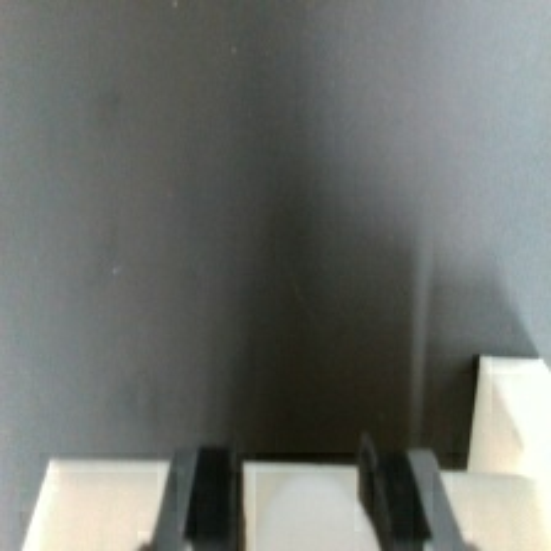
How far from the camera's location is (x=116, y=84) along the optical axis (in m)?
0.120

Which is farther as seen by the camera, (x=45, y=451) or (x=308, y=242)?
(x=45, y=451)

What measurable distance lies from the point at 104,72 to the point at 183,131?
25mm

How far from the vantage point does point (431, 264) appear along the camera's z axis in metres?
0.125

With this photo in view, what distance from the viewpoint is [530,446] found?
0.102m

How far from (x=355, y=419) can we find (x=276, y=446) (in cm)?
2.9

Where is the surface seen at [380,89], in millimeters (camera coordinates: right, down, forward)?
(30, -30, 115)

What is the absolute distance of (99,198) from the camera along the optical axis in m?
0.128

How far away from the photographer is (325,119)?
0.118m

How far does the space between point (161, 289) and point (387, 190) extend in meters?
0.077

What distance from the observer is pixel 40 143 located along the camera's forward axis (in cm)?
12.5

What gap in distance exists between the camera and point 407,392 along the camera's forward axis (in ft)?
0.444

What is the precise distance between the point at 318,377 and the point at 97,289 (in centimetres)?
7.9

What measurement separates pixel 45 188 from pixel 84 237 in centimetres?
1.5

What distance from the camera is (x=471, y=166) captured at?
0.118 metres

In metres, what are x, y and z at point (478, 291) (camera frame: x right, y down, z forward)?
(0.064, 0.004, 0.126)

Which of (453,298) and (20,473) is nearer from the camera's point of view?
(453,298)

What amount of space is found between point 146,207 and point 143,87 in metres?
0.022

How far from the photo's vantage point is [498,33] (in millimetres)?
110

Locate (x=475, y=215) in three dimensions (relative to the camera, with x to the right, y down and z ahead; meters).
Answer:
(0.061, -0.010, 0.121)
